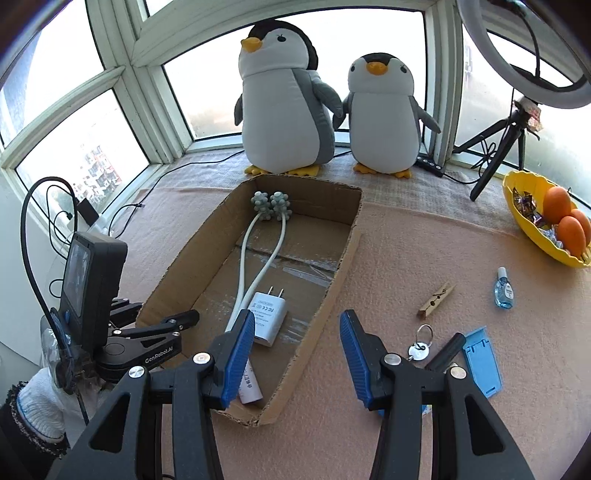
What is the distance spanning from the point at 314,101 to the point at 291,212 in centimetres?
19.6

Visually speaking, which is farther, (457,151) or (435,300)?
(457,151)

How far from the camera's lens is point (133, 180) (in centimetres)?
52.7

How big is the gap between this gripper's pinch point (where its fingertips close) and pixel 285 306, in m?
0.10

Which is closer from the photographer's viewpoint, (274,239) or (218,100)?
(274,239)

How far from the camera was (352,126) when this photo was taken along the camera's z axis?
12.63 inches

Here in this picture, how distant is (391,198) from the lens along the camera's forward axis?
324mm

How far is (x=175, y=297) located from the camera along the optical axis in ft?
0.78

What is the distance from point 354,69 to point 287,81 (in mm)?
105

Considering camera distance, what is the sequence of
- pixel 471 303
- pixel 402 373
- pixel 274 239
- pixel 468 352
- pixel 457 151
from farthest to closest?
1. pixel 457 151
2. pixel 274 239
3. pixel 471 303
4. pixel 468 352
5. pixel 402 373

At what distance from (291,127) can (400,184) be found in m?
0.20

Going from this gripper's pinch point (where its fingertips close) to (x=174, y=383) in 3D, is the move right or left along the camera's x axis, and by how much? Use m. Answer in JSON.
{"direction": "left", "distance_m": 0.043}

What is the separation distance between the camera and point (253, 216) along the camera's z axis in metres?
0.33

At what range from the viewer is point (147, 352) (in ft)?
0.45

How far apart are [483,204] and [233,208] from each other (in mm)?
403

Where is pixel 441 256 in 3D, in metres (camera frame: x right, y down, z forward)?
(0.182, -0.001, 0.247)

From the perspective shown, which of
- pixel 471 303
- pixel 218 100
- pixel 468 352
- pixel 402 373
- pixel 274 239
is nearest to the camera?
pixel 402 373

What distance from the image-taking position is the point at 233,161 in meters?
0.49

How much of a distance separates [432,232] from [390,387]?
0.875 feet

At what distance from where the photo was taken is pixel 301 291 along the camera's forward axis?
24.9 centimetres

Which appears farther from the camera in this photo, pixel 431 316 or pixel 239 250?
pixel 239 250

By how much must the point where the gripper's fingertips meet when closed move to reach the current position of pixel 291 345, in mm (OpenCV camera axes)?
(-7, 51, 85)

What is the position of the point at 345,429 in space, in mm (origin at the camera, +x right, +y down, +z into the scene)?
(44, 155, 159)

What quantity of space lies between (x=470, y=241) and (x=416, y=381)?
280 millimetres

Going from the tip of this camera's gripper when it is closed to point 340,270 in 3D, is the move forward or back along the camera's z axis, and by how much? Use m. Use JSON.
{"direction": "forward", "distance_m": 0.068}

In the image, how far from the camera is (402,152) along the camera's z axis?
0.31 metres

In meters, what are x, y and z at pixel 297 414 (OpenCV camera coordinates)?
(0.000, 0.145, 0.176)
